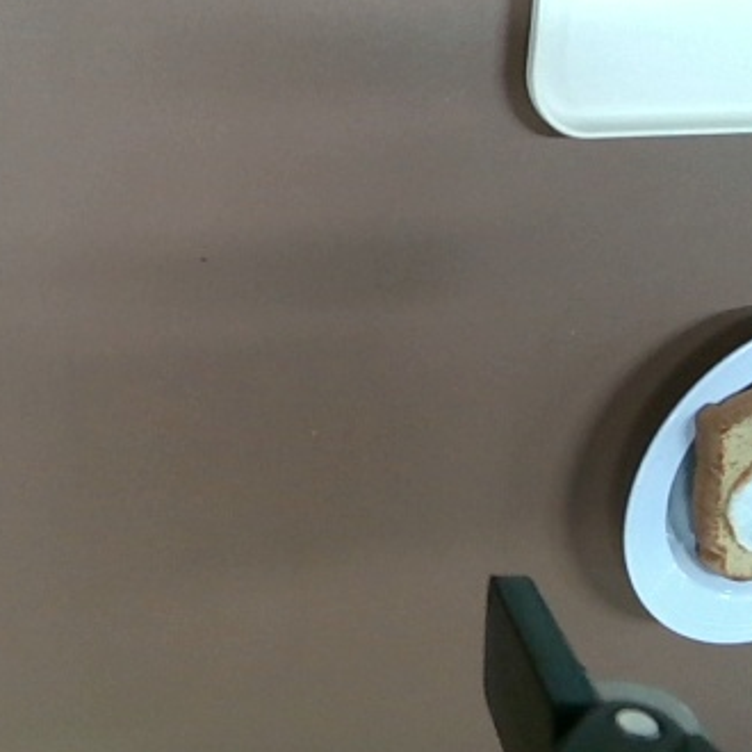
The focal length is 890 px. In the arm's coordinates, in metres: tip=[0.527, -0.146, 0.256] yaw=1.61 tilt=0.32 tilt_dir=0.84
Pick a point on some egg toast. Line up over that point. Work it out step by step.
Egg toast: pixel (744, 429)
Going straight down, the gripper lands at: (126, 258)
Error right in the picture: about 0.315 m
Error up in the picture: about -0.109 m
Picture right, in the arm's axes = (cos(yaw), sin(yaw)) = (cos(1.61), sin(1.61)) = (-0.039, 0.999)
Picture up, in the arm's axes = (-sin(yaw), cos(yaw)) = (-0.999, -0.039)
Move = error right * picture right + error up * picture up = 0.315 * (-0.039, 0.999) + (-0.109) * (-0.999, -0.039) = (0.097, 0.319) m
Target = tip + move = (0.527, -0.146) + (0.097, 0.319) = (0.624, 0.173) m
Distance to move = sqrt(0.097^2 + 0.319^2) = 0.333 m
Lined up already (within 0.02 m)? 0.333 >= 0.02, so no
